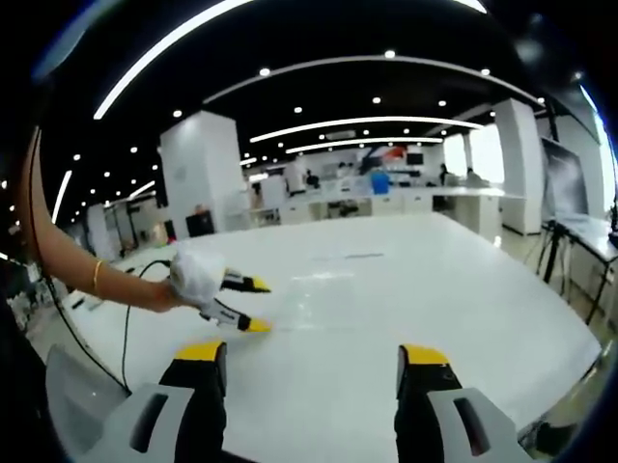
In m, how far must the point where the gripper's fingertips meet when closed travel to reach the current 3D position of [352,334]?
0.219

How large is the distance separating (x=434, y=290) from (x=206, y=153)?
2924 mm

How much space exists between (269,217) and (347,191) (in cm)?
169.8

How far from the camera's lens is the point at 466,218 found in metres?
2.377

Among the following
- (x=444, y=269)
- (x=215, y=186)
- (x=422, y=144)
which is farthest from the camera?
(x=422, y=144)

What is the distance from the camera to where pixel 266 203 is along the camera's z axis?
104.66 inches

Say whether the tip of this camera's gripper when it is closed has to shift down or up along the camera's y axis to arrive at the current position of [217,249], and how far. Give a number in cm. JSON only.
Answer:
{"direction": "up", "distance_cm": 5.0}

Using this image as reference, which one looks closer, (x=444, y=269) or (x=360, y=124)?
(x=444, y=269)

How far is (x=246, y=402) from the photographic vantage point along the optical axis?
0.676 feet

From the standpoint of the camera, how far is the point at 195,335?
35.1cm

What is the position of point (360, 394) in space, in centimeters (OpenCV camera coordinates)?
(6.3, 18.4, 20.3)

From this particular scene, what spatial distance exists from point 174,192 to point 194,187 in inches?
17.77

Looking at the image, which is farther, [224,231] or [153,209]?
[153,209]

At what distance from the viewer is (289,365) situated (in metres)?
0.271

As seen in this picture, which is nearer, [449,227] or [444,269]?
[444,269]

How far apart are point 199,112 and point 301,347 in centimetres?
316.7

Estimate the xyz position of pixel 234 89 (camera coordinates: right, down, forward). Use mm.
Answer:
(-1043, -2193, 2039)

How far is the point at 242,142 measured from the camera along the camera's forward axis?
14.342 ft

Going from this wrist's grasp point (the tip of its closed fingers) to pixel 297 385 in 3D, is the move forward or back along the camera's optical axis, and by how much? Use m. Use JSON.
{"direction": "forward", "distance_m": 0.106}

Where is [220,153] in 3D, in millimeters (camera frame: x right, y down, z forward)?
(-1341, -1422, 2632)

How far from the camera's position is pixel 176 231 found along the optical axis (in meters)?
2.757

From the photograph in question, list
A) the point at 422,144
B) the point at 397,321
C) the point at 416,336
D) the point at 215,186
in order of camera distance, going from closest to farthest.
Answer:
the point at 416,336
the point at 397,321
the point at 215,186
the point at 422,144

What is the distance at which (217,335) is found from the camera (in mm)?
351

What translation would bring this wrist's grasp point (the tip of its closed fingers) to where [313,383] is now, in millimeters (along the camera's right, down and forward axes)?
(-7, 128, 106)

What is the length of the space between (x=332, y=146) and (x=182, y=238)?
450.8 centimetres

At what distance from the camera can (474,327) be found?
246 millimetres

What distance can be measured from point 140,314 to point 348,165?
5773 mm
